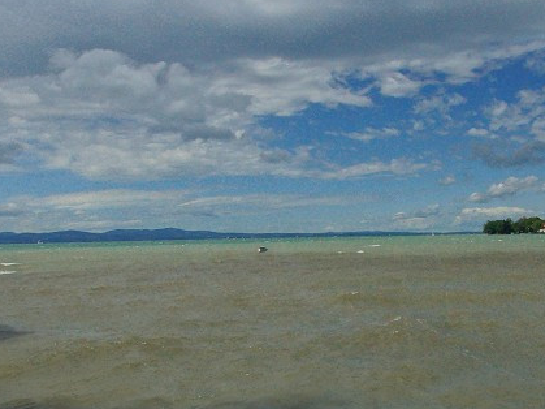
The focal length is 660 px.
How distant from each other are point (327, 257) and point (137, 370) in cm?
5269

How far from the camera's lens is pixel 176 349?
41.5 feet

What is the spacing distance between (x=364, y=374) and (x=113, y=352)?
17.0ft

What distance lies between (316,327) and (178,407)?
6.75m

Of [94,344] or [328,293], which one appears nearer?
[94,344]

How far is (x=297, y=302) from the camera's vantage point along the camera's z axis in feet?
67.9

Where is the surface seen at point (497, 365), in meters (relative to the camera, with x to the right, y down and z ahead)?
(3.54, 2.52, 9.83)

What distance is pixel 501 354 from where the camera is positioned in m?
10.6

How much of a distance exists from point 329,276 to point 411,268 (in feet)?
25.4

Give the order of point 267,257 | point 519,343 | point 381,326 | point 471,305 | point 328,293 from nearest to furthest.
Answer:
point 519,343, point 381,326, point 471,305, point 328,293, point 267,257

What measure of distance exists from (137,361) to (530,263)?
35475 millimetres

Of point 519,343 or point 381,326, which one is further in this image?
point 381,326

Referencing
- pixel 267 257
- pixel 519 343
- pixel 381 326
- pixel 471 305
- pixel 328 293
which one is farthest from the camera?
pixel 267 257

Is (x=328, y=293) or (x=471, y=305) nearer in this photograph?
(x=471, y=305)

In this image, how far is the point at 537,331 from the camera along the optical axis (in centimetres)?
1287

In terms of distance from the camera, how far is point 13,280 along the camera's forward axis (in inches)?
1642

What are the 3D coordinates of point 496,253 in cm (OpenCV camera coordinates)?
(2161, 471, 6155)

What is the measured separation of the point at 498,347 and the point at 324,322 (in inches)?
202

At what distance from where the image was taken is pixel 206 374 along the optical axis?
10.3m

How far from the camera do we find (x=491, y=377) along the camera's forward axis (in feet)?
29.7

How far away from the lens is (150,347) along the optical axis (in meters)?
13.0

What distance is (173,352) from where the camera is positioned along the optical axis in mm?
12395

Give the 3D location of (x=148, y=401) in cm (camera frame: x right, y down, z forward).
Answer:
(-159, 262, 882)
